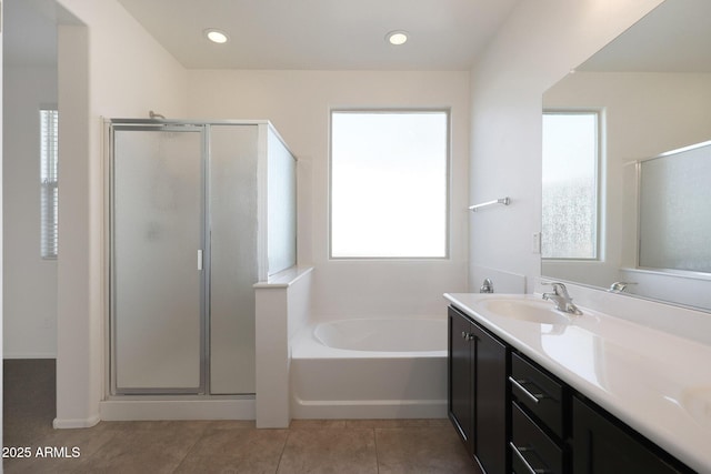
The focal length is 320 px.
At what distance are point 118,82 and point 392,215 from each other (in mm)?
2348

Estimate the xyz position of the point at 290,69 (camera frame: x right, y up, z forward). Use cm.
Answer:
(-60, 156, 294)

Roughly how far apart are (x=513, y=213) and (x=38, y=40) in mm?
3873

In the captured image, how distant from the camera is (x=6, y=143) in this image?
2.88m

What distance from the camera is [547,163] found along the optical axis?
1.76 m

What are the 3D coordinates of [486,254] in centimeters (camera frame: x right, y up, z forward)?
(106, -14, 257)

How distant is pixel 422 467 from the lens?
159 cm

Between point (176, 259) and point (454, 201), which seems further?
point (454, 201)

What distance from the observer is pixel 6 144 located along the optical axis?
2881mm

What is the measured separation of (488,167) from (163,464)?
2813mm

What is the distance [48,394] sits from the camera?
228 centimetres

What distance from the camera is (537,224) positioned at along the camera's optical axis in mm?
1847

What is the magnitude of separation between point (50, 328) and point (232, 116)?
8.48ft

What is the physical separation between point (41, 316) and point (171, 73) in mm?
2526

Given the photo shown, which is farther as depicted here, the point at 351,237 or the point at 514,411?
the point at 351,237

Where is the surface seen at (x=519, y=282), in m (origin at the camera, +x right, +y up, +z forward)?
(1.05, -0.29, 2.02)

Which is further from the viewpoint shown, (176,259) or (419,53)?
(419,53)

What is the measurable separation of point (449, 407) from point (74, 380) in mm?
2217

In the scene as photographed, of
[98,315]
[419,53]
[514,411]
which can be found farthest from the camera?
[419,53]

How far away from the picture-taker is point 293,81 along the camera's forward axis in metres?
2.96

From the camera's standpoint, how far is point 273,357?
6.35 ft

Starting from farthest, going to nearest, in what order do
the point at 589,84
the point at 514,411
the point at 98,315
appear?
the point at 98,315 → the point at 589,84 → the point at 514,411

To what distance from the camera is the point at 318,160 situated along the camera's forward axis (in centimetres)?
298
